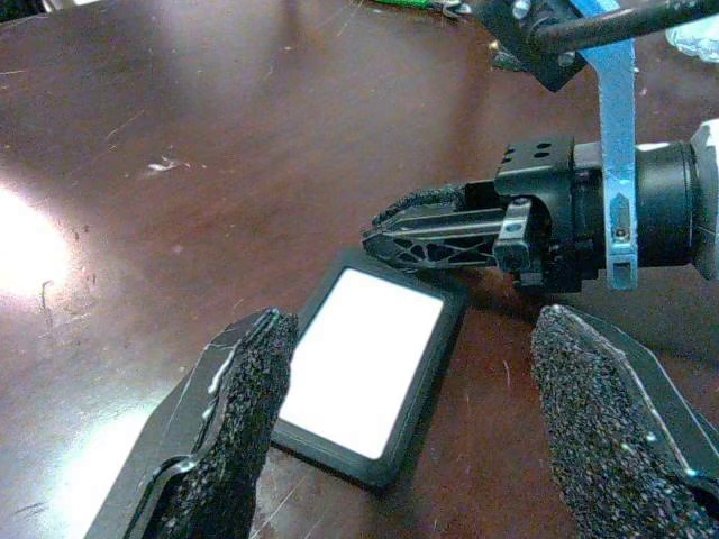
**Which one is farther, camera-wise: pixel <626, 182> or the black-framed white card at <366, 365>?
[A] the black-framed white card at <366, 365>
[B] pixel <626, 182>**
[A]

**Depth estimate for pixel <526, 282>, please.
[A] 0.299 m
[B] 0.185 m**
[B]

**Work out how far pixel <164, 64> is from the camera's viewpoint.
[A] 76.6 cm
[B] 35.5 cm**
[B]

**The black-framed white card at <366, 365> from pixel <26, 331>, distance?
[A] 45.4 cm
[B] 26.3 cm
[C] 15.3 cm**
[C]

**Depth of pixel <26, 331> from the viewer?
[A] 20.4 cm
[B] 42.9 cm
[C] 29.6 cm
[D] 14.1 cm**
[A]

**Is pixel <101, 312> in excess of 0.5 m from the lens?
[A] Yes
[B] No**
[B]

